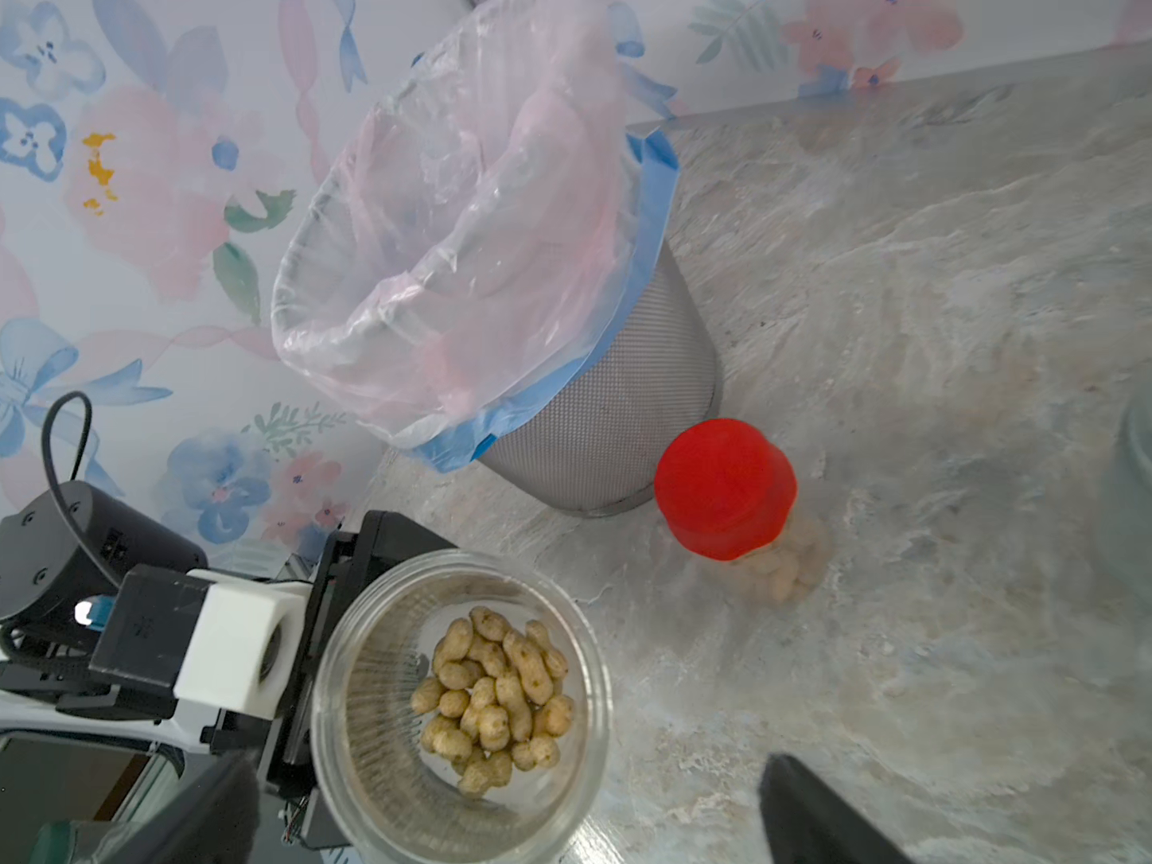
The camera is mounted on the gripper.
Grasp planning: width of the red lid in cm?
6.8 cm
